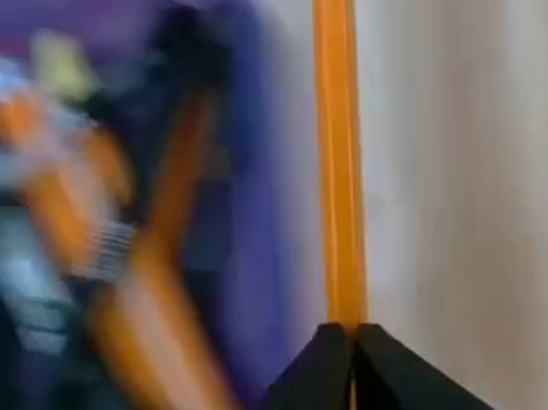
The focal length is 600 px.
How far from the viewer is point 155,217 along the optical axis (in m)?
0.186

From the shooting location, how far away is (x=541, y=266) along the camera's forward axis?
0.165 m

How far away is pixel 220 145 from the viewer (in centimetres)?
19.1

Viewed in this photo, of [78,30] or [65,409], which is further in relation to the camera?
[78,30]

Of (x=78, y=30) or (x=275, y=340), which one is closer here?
(x=275, y=340)

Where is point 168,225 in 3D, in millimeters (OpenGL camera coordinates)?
(-32, -7, -188)

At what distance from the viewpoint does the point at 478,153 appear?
172 mm

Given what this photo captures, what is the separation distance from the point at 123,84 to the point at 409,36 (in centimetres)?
9.0

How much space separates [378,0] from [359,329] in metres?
0.119

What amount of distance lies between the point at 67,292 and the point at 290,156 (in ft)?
0.263

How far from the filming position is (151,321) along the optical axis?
0.591 feet

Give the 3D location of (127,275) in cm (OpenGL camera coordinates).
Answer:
(-4.4, -2.2, -18.3)

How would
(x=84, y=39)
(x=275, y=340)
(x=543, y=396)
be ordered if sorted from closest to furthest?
1. (x=543, y=396)
2. (x=275, y=340)
3. (x=84, y=39)

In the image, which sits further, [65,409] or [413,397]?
[65,409]

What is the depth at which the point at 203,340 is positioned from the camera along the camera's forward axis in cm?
17.9

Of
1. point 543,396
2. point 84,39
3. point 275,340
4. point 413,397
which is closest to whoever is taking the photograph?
point 413,397

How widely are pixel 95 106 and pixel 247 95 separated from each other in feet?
0.160

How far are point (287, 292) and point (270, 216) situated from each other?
0.024 metres

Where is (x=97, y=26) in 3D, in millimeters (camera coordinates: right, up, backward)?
(-58, 58, -205)

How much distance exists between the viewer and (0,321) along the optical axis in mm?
206

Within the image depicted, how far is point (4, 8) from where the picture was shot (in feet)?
0.671

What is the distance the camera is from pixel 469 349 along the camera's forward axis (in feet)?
0.555

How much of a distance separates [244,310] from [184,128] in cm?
5.9
